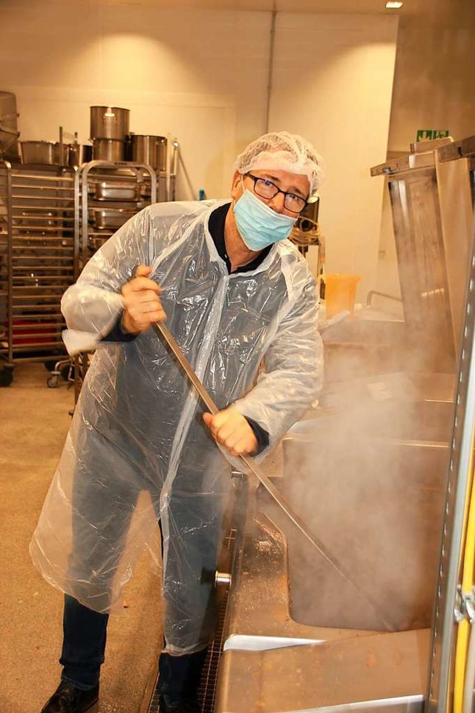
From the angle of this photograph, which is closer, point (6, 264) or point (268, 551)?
point (268, 551)

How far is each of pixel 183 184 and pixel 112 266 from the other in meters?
4.04

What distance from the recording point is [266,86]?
4863 millimetres

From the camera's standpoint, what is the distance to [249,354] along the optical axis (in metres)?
1.24

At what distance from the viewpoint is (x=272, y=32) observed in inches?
187

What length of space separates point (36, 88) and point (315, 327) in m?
4.51

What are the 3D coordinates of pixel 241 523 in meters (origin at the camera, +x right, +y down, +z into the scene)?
(0.01, 0.31, 1.07)

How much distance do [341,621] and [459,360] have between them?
31.0 inches

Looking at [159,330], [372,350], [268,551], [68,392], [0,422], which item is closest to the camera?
[268,551]

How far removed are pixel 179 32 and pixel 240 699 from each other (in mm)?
5146

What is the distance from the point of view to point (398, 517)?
138 cm

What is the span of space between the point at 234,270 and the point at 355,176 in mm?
3926

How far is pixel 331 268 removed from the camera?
5043mm

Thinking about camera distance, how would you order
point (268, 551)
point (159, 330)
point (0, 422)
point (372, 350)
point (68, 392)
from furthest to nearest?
point (68, 392) → point (0, 422) → point (372, 350) → point (159, 330) → point (268, 551)

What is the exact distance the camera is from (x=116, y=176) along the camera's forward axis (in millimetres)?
4477

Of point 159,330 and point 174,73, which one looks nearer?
point 159,330

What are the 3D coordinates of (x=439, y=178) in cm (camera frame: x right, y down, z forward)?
(49, -43, 139)

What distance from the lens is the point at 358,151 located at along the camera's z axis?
4.77m

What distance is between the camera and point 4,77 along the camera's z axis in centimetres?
479

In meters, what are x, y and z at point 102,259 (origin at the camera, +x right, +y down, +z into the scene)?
(-0.29, -0.21, 1.24)

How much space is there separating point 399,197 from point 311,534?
3.92 ft

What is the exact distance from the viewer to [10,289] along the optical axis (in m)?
4.20

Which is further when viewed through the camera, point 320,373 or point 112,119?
point 112,119
